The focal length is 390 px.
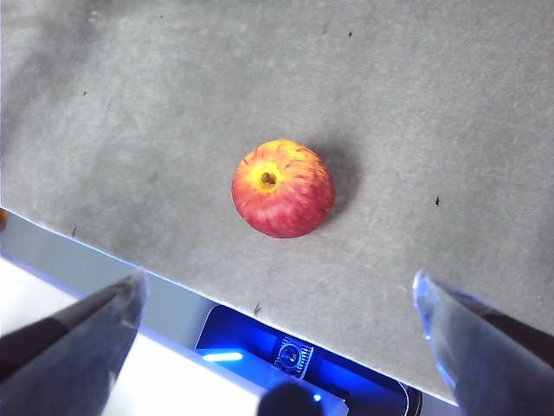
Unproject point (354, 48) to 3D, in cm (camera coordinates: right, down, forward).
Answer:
(6.1, -13.7, 33.8)

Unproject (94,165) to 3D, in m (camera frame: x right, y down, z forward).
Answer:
(-0.199, -0.044, 0.412)

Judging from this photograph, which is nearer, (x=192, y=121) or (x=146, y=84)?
(x=192, y=121)

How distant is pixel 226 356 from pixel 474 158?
263 millimetres

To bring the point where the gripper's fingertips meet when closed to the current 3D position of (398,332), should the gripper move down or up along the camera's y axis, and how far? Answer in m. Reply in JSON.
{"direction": "down", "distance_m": 0.063}

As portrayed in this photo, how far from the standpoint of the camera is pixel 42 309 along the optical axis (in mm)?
395

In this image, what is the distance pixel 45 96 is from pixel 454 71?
0.45 m

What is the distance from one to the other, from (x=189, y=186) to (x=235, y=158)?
0.174 ft

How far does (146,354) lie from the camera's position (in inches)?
13.27

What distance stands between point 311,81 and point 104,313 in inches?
11.79

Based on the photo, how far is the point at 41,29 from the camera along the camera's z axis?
0.50m

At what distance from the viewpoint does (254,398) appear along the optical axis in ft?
0.85

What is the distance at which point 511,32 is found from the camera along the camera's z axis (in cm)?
29.5

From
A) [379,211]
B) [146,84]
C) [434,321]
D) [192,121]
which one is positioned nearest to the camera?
[434,321]

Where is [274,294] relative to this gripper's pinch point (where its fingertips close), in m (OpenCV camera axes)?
(-0.007, 0.045, 0.182)

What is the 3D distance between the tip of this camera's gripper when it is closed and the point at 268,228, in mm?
137

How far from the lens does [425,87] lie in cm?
30.9

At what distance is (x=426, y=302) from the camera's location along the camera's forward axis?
0.348ft

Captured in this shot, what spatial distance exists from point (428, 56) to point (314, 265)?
0.624 feet

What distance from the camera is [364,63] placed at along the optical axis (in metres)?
0.33

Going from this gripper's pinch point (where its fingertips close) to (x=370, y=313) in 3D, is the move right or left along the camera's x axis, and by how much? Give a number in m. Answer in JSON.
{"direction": "right", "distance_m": 0.064}

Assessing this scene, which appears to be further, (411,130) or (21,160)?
(21,160)

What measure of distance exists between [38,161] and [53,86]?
0.09m

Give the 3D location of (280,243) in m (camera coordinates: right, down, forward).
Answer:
(-0.003, 0.031, 0.324)

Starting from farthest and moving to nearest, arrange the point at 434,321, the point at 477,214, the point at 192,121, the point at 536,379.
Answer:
1. the point at 192,121
2. the point at 477,214
3. the point at 434,321
4. the point at 536,379

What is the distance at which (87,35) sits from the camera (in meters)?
0.46

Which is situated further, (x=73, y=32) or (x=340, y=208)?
(x=73, y=32)
